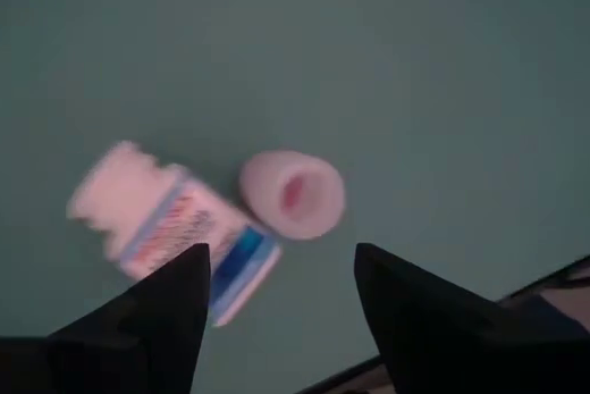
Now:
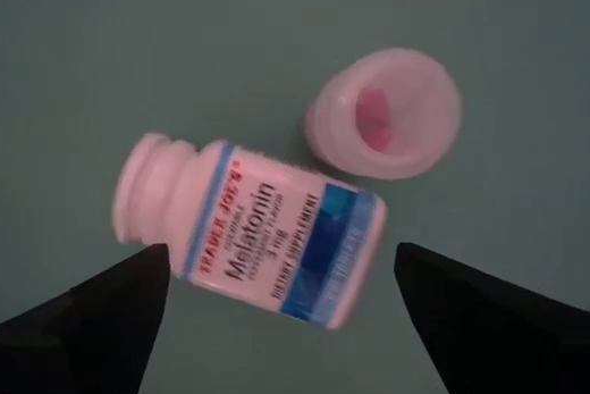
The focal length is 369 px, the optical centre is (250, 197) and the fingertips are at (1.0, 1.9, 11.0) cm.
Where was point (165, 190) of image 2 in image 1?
[128, 189]
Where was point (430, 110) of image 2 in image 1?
[327, 206]
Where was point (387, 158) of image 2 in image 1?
[291, 223]
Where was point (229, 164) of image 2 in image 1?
[183, 188]
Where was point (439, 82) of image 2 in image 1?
[336, 191]
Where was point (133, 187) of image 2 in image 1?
[102, 180]
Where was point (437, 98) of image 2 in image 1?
[332, 200]
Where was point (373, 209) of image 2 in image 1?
[271, 251]
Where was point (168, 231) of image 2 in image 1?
[119, 222]
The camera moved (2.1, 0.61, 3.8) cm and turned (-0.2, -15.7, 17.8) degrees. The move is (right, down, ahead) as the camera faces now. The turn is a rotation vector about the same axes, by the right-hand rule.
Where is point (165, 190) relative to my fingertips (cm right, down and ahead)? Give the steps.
Match in image 1: (128, 189)
Lens distortion: small
With the camera's turn undone = (128, 189) rotated by (0.2, 15.7, -17.8) degrees = (235, 209)
Shift in x = 235 − 165 = 70 px
Pixels from centre = 235 − 250 = -15 px
Depth = (focal length × move right − pixels from centre × move ahead) ÷ shift = (369 × 2.1 − (-15) × 3.8) ÷ 70 = (774.9 − (-57)) ÷ 70 = 831.9 ÷ 70 = 11.9 cm
Right of the camera = (x − centre x) × depth ÷ focal length = (165 − 250) × 11.9 ÷ 369 = -2.7 cm
Down from the camera = (y − centre y) × depth ÷ focal length = (190 − 197) × 11.9 ÷ 369 = -0.2 cm
Offset = (right, down, depth) − fingertips = (-2.7, -0.2, 11.9) − (1.0, 1.9, 11.0) = (-3.7, -2.1, 0.9) cm
If I closed now, would that point be between the fingertips? no
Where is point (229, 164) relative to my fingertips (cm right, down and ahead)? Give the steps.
Match in image 1: (183, 188)
Lens distortion: small
With the camera's turn undone = (183, 188) rotated by (0.2, 15.7, -17.8) degrees = (284, 192)
Shift in x = 284 − 229 = 55 px
Pixels from centre = 284 − 250 = 34 px
Depth = (focal length × move right − pixels from centre × move ahead) ÷ shift = (369 × 2.1 − 34 × 3.8) ÷ 55 = (774.9 − 129.2) ÷ 55 = 645.7 ÷ 55 = 11.7 cm
Right of the camera = (x − centre x) × depth ÷ focal length = (229 − 250) × 11.7 ÷ 369 = -0.7 cm
Down from the camera = (y − centre y) × depth ÷ focal length = (164 − 197) × 11.7 ÷ 369 = -1.0 cm
Offset = (right, down, depth) − fingertips = (-0.7, -1.0, 11.7) − (1.0, 1.9, 11.0) = (-1.7, -2.9, 0.7) cm
If I closed now, would that point be between the fingertips? no
